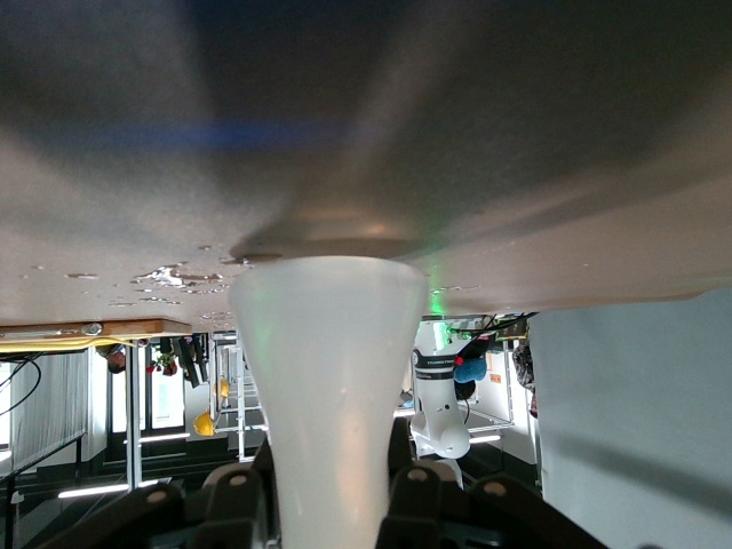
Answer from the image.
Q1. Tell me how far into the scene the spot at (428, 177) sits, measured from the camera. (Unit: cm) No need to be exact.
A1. Around 8cm.

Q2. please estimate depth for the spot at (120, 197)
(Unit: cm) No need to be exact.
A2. Around 8cm.

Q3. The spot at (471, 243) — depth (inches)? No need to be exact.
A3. Around 6in.

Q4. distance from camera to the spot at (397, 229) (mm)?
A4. Around 123mm.

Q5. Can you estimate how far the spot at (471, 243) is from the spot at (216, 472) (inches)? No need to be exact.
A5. Around 4in.

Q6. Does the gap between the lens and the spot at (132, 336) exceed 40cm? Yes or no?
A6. Yes.

